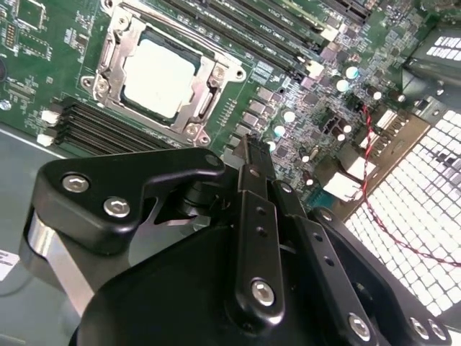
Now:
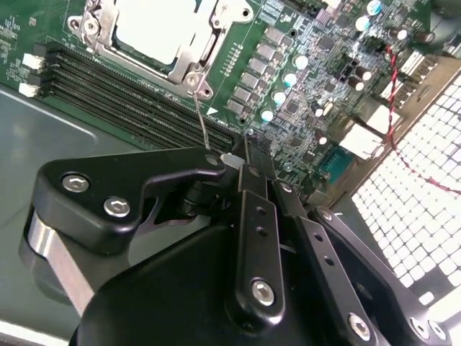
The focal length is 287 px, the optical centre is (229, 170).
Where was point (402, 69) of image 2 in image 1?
[378, 124]
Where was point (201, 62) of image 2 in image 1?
[200, 115]
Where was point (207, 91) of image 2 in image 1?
[205, 138]
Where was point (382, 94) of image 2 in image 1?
[361, 145]
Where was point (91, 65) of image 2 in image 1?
[101, 117]
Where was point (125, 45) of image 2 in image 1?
[132, 101]
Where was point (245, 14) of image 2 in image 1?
[238, 75]
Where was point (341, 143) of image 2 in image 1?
[325, 188]
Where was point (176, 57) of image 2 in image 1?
[177, 111]
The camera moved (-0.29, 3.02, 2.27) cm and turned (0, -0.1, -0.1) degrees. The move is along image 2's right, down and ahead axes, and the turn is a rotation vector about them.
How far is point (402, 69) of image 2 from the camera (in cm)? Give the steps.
Match in image 1: (378, 124)
Lens distortion: small
With the camera's turn undone = (378, 124) rotated by (0, 0.1, 0.1) degrees = (379, 124)
Disparity in y = 124 - 69 = 55 px
Pixels from centre = 124 - 170 = -46 px
Depth = (focal length * move down - pixels from centre * move ahead) / disparity = (287 * 3.02 - (-46) * 2.27) / 55 = (866.74 - (-104.42)) / 55 = 971.16 / 55 = 17.7 cm
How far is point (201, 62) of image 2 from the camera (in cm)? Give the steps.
Match in image 1: (200, 115)
Lens distortion: small
With the camera's turn undone = (200, 115) rotated by (0, 0.1, 0.1) degrees = (201, 115)
Disparity in y = 115 - 62 = 53 px
Pixels from centre = 115 - 170 = -55 px
Depth = (focal length * move down - pixels from centre * move ahead) / disparity = (287 * 3.02 - (-55) * 2.27) / 53 = (866.74 - (-124.85)) / 53 = 991.59 / 53 = 18.7 cm
